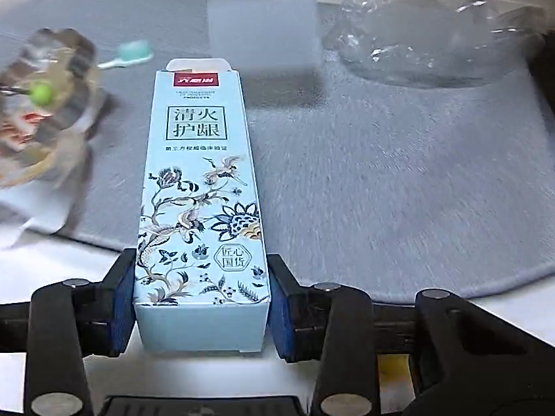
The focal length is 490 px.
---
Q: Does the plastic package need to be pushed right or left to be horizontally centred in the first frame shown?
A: right
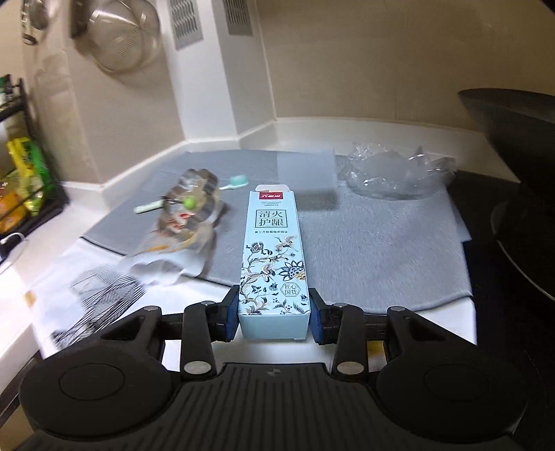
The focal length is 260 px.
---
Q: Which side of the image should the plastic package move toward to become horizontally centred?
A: right
